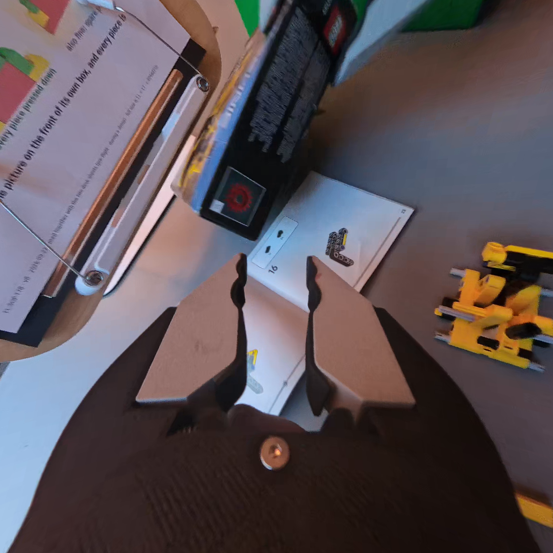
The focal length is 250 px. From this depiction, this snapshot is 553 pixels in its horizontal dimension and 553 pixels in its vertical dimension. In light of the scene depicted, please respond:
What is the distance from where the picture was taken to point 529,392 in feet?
0.481

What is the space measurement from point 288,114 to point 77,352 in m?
0.299

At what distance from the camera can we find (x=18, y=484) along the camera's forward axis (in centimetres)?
22.9

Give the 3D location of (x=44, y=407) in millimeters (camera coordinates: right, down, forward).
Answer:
(-233, 132, 249)

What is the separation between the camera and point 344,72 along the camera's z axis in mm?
151

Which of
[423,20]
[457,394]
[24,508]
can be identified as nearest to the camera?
[457,394]

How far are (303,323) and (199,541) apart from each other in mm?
157

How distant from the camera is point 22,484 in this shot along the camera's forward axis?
0.228 metres

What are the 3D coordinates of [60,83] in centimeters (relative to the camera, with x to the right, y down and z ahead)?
(-15.0, -13.5, 17.6)

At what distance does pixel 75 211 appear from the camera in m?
0.185

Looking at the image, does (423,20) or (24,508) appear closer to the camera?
(24,508)

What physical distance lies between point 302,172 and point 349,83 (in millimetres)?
119

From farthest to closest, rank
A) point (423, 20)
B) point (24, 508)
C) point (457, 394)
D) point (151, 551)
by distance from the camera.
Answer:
point (423, 20) → point (24, 508) → point (457, 394) → point (151, 551)

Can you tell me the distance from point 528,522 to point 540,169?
9.00 inches

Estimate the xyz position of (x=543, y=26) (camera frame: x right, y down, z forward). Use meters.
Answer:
(0.240, -0.224, 0.223)

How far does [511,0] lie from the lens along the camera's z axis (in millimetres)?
242

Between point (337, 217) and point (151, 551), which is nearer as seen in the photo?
point (151, 551)

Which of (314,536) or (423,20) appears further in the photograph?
(423,20)

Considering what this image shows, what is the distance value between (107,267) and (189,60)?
20.0 cm

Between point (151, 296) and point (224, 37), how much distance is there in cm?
38.9

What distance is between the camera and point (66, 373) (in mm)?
255

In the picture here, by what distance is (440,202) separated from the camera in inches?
7.86

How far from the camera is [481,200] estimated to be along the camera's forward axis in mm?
191
